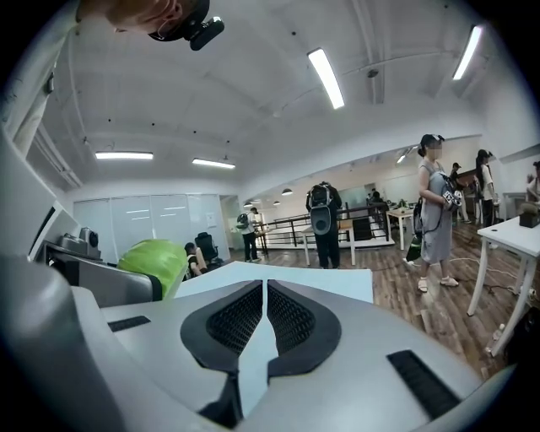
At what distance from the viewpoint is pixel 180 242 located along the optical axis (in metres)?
3.063

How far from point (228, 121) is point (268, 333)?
363.5 cm

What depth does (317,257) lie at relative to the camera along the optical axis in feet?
8.956

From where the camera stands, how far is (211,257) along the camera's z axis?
10.769 feet

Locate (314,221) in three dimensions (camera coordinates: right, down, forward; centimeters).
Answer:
(68.3, 8.4, 187.8)

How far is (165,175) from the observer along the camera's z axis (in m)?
2.959

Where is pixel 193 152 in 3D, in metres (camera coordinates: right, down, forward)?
(-2.224, -1.873, 3.195)

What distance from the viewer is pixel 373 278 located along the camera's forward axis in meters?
1.385

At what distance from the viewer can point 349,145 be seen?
98.27 inches

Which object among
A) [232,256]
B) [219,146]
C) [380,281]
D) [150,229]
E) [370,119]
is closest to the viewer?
[380,281]

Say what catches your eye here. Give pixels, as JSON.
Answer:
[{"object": "cabbage", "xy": [153, 258]}]

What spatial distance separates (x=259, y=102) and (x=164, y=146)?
2.600 m

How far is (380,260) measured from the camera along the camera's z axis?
176.5cm

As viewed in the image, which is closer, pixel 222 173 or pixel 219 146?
pixel 219 146

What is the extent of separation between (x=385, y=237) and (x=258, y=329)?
3557 millimetres

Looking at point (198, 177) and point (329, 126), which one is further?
point (198, 177)

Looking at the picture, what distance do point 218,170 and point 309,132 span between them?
3174 mm

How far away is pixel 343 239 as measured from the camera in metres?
3.202
